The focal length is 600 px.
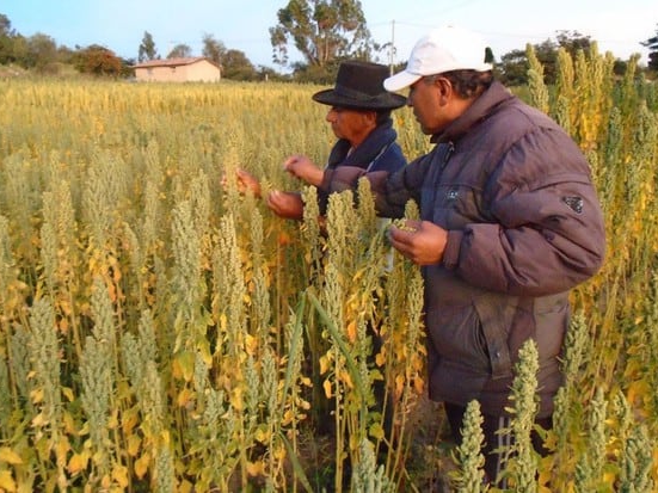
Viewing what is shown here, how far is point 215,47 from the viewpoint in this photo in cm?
7980

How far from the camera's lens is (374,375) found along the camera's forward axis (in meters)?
2.01

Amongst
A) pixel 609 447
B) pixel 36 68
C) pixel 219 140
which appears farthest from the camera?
pixel 36 68

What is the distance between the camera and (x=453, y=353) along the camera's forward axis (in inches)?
78.9

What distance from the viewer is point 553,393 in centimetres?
200

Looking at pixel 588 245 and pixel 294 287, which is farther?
pixel 294 287

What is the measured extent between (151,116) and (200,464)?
820 cm

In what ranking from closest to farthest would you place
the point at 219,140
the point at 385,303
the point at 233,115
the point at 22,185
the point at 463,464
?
the point at 463,464
the point at 385,303
the point at 22,185
the point at 219,140
the point at 233,115

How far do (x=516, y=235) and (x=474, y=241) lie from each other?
0.12 meters

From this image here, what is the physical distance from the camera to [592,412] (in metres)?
1.22

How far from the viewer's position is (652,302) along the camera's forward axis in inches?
68.5

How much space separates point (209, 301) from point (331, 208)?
59.0 inches

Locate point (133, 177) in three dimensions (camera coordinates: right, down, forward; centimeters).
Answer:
(-133, -47, 409)

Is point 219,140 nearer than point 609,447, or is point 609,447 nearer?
point 609,447

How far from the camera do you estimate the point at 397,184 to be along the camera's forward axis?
2.46m

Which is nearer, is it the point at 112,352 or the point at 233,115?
the point at 112,352

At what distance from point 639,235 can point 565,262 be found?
71.3 inches

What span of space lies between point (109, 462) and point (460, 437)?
3.90 ft

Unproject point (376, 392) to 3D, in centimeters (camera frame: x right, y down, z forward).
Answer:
(23, 69, 286)

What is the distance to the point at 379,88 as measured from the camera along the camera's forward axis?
290 centimetres

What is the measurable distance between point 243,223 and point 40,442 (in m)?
1.25

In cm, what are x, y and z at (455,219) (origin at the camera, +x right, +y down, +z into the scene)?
(41, -9, 193)

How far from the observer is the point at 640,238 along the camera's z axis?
3.17m
